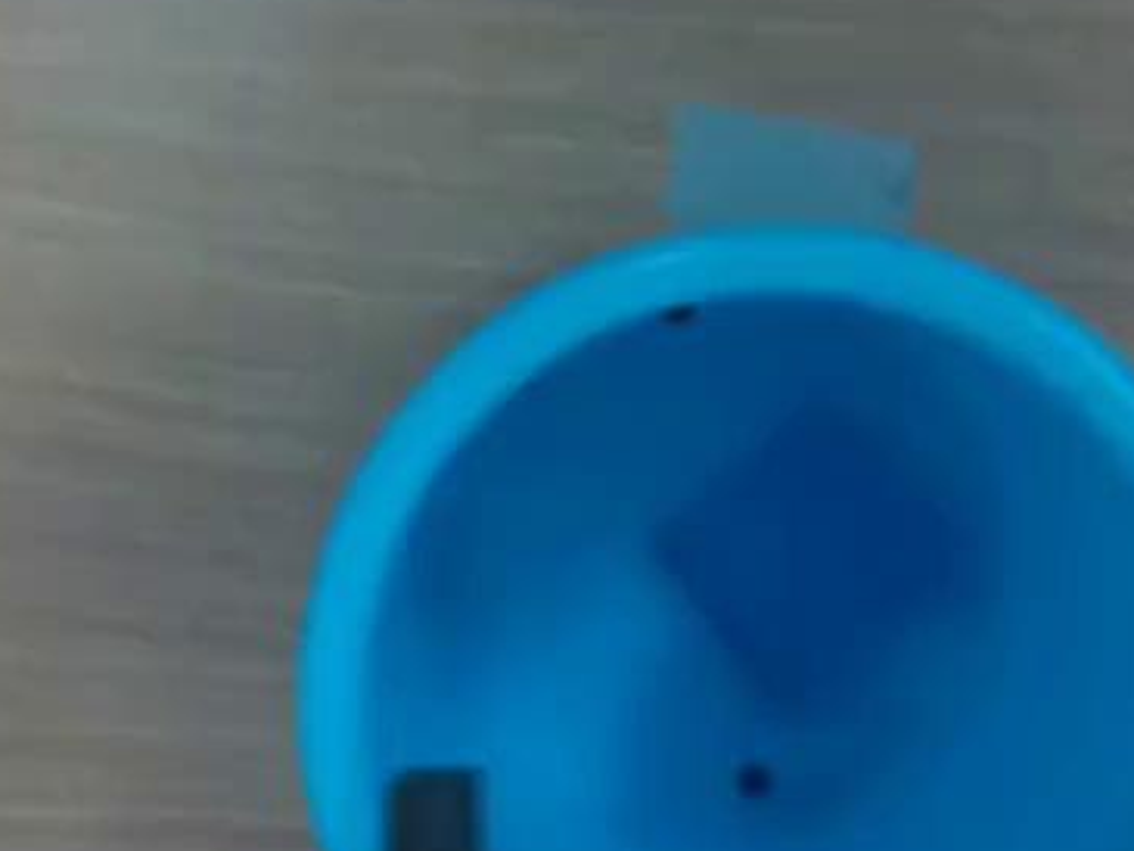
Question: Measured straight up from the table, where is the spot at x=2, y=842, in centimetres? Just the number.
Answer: 0.0

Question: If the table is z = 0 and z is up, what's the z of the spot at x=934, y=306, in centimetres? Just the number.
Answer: 7.8

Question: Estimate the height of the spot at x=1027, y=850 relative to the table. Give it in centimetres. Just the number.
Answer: 4.5

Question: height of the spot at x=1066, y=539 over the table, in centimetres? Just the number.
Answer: 3.5

